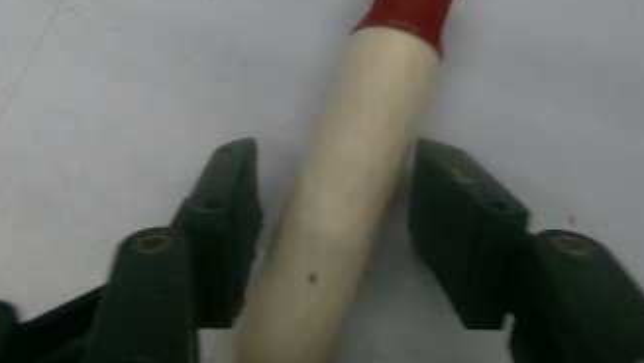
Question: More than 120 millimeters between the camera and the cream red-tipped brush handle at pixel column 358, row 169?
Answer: No

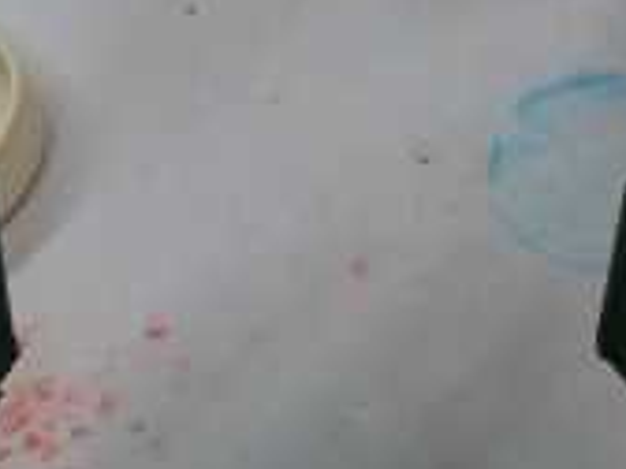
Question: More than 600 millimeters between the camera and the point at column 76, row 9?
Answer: No

